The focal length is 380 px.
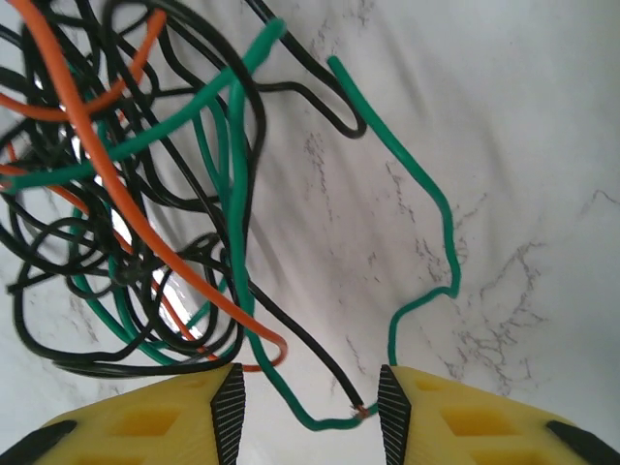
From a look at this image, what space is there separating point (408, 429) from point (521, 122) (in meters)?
0.105

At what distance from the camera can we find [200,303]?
0.468ft

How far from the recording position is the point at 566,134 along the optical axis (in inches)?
4.88

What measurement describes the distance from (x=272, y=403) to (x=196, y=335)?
0.131ft

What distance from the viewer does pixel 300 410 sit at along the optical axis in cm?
14.5

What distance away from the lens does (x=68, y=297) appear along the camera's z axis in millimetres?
146

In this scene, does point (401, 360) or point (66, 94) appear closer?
point (66, 94)

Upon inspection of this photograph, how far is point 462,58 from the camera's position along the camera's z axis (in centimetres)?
12.2

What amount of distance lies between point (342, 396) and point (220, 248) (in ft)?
0.240

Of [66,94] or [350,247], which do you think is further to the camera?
[350,247]

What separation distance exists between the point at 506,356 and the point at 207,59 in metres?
0.148

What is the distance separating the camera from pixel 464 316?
13.7 centimetres

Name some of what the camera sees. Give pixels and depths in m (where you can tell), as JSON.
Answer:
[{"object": "black wire", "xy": [325, 359]}, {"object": "table", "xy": [504, 97], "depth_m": 0.123}, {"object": "cables", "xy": [146, 194]}]

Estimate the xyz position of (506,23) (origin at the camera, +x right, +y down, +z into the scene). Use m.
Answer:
(0.062, -0.067, 0.119)

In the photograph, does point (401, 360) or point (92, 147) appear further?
point (401, 360)

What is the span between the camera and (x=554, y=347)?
0.137m

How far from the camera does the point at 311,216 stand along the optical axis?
0.440ft

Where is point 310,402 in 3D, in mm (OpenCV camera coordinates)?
(0, 65, 147)
